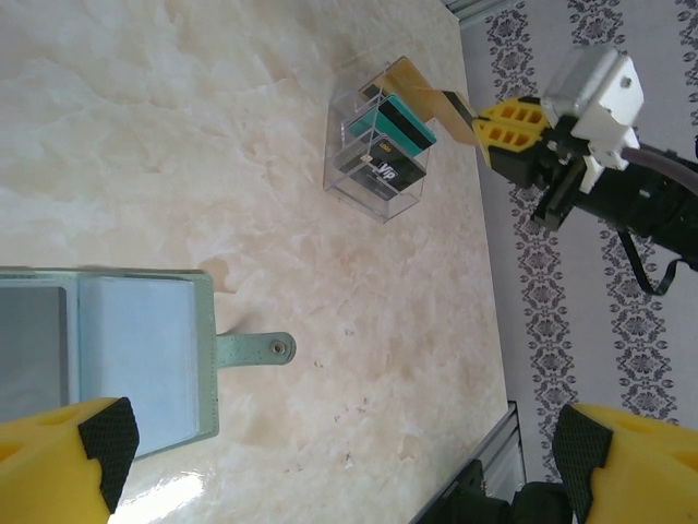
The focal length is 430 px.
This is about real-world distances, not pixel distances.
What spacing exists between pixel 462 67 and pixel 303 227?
562 millimetres

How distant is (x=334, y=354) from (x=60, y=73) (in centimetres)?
28.1

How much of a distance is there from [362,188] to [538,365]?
51.3 cm

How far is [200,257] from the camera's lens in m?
0.28

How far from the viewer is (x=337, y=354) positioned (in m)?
0.39

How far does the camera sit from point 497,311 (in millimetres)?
788

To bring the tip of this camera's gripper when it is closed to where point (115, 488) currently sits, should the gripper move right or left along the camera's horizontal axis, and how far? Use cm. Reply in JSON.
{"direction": "left", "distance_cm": 4.8}

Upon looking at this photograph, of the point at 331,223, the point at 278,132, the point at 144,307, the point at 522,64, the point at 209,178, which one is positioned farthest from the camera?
the point at 522,64

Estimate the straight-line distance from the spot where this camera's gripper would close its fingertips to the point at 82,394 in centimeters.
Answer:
17.9

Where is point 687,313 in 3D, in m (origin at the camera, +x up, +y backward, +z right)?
(-0.071, -0.624, 0.509)

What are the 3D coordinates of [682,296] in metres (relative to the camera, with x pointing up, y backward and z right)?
(-0.045, -0.627, 0.503)

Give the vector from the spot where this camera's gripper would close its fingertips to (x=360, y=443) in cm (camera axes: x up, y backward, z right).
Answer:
(-13.2, -30.6, 1.7)

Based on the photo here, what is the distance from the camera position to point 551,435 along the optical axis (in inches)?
29.33

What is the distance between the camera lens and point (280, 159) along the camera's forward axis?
357mm

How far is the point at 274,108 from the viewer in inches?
14.10

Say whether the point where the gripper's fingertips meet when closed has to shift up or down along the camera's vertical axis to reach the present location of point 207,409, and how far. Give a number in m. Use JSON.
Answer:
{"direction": "down", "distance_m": 0.057}

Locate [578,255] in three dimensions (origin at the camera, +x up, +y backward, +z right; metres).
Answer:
(0.016, -0.706, 0.392)

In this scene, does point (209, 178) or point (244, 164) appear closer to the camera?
point (209, 178)

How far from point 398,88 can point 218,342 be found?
28.4cm

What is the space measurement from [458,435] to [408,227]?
0.944 feet

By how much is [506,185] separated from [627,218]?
19.65 inches

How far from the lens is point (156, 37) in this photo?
276 millimetres

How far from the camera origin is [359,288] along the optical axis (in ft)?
1.40

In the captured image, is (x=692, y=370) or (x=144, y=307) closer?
(x=144, y=307)

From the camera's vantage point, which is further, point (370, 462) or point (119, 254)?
point (370, 462)

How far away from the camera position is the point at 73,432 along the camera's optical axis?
0.07 meters

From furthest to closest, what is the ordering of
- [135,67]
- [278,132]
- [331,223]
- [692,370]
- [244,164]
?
[692,370] > [331,223] > [278,132] > [244,164] > [135,67]
